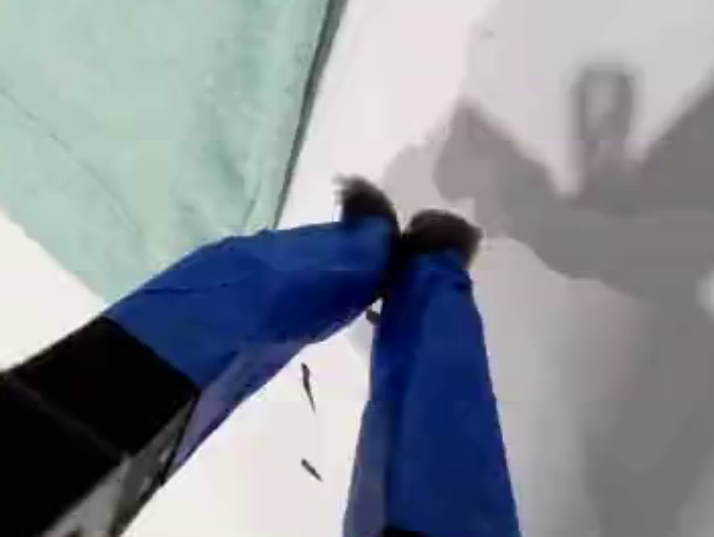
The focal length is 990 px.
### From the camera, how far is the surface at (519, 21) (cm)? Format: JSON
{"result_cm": 17.8}

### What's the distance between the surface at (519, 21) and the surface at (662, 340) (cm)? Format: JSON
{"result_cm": 6.1}

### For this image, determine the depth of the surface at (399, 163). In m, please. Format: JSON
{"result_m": 0.200}

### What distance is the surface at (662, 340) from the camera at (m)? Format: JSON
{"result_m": 0.170}

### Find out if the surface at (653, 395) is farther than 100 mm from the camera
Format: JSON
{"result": true}

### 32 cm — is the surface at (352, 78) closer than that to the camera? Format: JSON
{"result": true}

